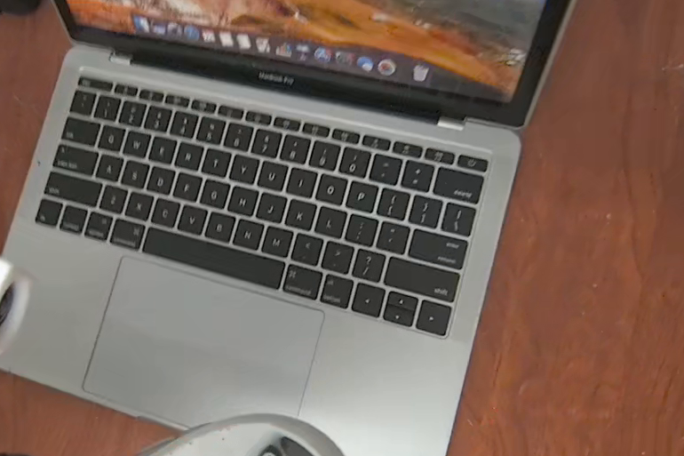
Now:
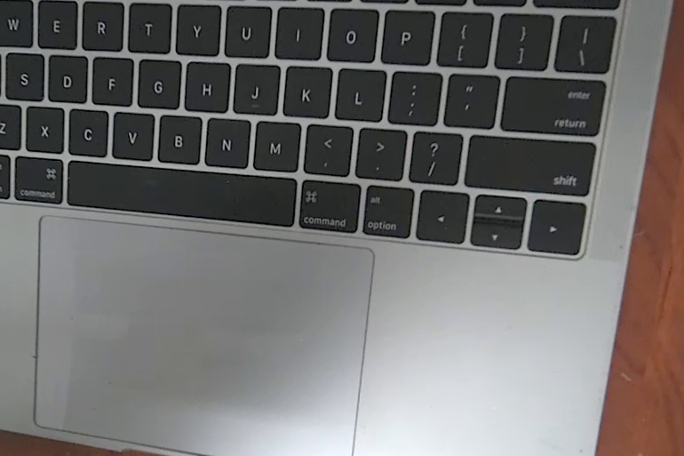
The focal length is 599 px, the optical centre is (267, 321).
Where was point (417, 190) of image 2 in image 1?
[355, 282]
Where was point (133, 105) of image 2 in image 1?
[196, 202]
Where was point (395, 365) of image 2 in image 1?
[327, 387]
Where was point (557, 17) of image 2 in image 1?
[445, 202]
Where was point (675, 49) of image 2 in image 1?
[509, 232]
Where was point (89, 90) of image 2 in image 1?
[172, 189]
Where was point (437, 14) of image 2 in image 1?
[380, 188]
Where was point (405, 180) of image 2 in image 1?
[349, 274]
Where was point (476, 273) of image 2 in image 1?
[384, 336]
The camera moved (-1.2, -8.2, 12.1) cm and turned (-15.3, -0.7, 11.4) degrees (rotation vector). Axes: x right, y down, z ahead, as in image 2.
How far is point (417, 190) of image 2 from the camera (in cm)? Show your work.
Same point in image 1: (355, 282)
Lens distortion: small, but non-square pixels can throw off triangulation
Depth ≈ 21.9 cm
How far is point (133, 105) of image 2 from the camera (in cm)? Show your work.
Same point in image 1: (196, 202)
Lens distortion: small, but non-square pixels can throw off triangulation
Depth ≈ 23.4 cm
